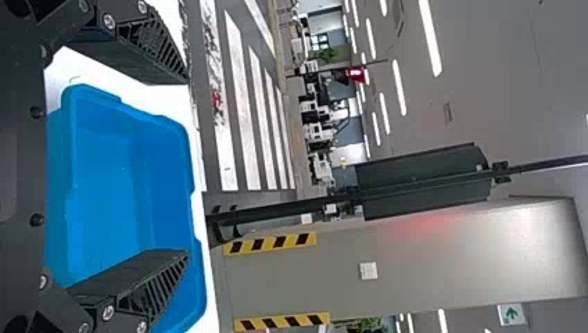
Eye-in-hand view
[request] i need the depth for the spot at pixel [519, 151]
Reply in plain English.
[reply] Roughly 276.5 cm.
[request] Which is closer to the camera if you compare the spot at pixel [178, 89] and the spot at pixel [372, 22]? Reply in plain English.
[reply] The closer one is the spot at pixel [178, 89].
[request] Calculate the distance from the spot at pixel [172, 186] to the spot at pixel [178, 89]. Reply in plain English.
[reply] It comes to 27.6 cm.
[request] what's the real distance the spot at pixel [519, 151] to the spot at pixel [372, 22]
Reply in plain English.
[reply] Straight line: 513.8 cm.
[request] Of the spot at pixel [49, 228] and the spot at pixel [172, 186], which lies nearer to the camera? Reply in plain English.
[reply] I'd say the spot at pixel [49, 228].
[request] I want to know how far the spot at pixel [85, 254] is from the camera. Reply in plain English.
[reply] Somewhere near 37.7 cm.
